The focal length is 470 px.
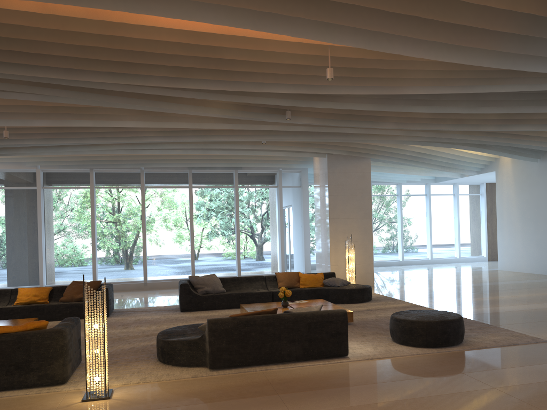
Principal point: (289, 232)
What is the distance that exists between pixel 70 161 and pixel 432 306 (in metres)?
10.2

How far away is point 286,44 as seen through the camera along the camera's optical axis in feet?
19.8

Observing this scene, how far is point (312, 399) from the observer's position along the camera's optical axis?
4.35m

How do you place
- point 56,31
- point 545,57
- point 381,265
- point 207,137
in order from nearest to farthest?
point 56,31
point 545,57
point 207,137
point 381,265

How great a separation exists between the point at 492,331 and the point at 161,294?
8408 millimetres

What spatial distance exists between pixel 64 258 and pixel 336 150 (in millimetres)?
8211

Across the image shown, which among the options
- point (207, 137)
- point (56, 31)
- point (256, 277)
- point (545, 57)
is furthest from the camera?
point (256, 277)

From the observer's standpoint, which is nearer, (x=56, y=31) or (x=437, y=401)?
(x=437, y=401)

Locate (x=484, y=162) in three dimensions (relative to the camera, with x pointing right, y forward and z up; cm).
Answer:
(685, 1670, 248)

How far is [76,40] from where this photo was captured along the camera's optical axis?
17.7 ft

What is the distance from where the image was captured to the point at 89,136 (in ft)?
31.4

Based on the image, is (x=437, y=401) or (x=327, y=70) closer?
(x=437, y=401)

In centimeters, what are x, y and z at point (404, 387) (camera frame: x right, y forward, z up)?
(111, 461, -151)

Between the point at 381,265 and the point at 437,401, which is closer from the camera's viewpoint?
the point at 437,401

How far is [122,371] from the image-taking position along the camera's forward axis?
17.6 ft

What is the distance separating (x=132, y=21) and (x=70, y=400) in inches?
159

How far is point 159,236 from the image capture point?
1411 cm

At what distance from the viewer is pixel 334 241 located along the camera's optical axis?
12668 mm

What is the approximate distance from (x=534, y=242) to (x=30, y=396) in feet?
48.3

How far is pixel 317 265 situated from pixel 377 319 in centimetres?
571

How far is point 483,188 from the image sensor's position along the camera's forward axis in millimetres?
21137

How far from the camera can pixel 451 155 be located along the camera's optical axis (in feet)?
49.5

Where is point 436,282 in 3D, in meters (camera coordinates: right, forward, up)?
(4.20, 13.55, -1.43)
